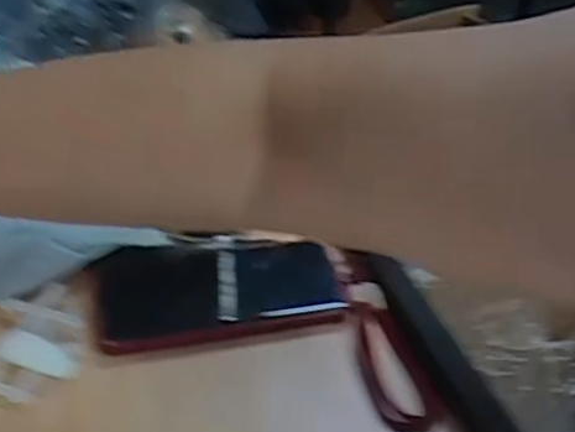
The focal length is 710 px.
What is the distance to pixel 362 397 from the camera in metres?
0.437

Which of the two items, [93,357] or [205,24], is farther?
[205,24]

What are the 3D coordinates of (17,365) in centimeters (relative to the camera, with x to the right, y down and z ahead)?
(-16.2, 9.1, 44.1)

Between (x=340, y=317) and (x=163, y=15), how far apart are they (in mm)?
412

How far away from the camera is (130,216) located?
32.7cm

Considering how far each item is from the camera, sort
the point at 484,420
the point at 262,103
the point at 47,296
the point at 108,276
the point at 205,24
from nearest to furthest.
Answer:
1. the point at 262,103
2. the point at 484,420
3. the point at 47,296
4. the point at 108,276
5. the point at 205,24

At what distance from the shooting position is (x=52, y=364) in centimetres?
44.3

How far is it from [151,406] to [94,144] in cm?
19.0

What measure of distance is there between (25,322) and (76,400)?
7.5 centimetres

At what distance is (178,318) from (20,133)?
30.6 centimetres

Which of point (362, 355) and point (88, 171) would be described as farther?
point (362, 355)

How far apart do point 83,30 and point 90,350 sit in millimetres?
365

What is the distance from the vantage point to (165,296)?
0.576m

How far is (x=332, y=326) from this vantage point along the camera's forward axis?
48.2 centimetres

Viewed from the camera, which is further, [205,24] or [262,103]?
[205,24]

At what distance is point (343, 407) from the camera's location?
43.3 centimetres

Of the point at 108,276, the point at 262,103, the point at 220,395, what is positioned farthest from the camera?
the point at 108,276

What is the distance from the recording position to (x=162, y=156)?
30.2cm

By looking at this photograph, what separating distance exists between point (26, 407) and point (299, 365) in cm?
16.5

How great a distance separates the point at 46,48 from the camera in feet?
2.206

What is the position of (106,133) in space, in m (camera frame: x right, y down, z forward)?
(-0.074, -0.034, 0.302)

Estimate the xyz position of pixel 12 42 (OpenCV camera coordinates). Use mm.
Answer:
(-239, -151, 653)

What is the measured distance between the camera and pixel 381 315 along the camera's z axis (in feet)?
1.600
